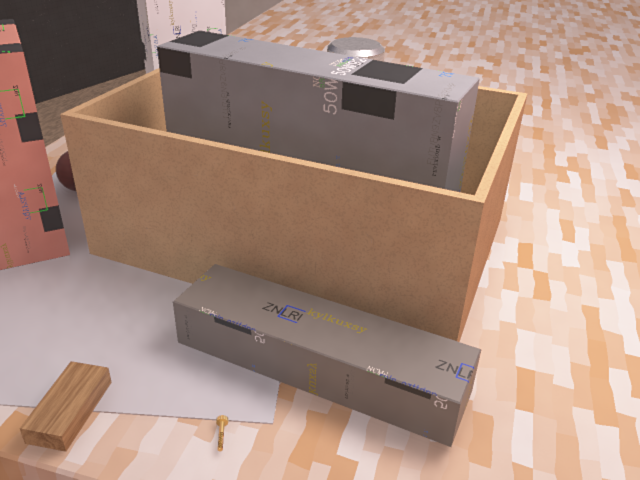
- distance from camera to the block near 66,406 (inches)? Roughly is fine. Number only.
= 14
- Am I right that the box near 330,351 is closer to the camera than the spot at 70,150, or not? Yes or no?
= yes
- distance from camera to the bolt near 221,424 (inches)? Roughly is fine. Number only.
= 14
